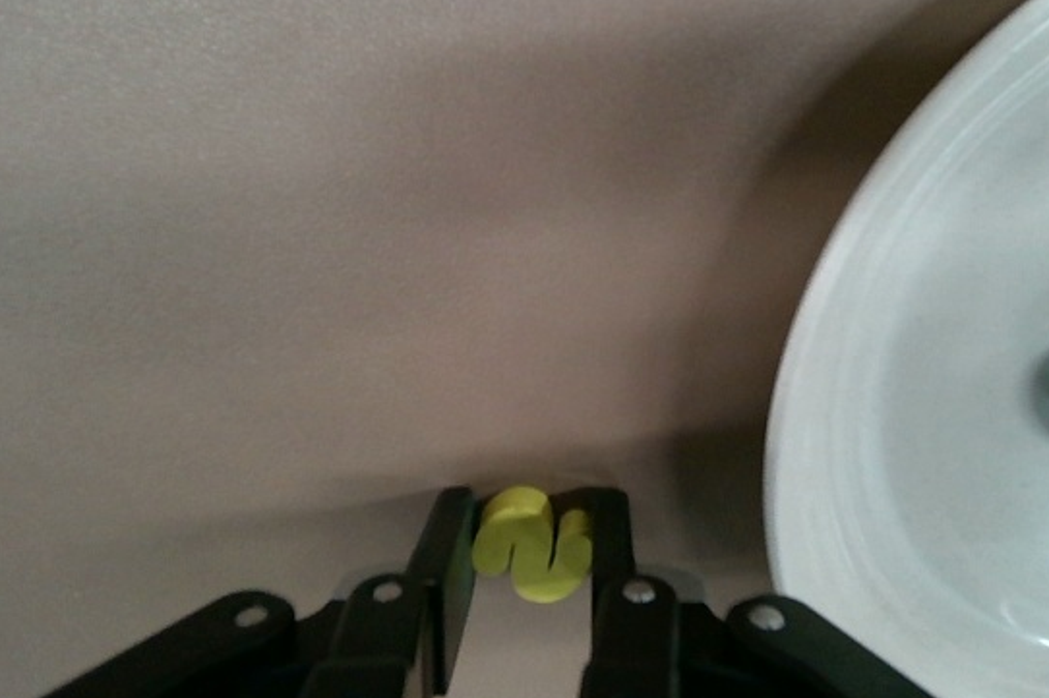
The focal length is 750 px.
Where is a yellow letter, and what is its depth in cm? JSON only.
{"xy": [537, 542], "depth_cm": 14.9}
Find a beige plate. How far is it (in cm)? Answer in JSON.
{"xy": [929, 439], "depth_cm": 15.0}
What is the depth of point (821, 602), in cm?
13.9
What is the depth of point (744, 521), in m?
0.16
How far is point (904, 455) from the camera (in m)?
0.15
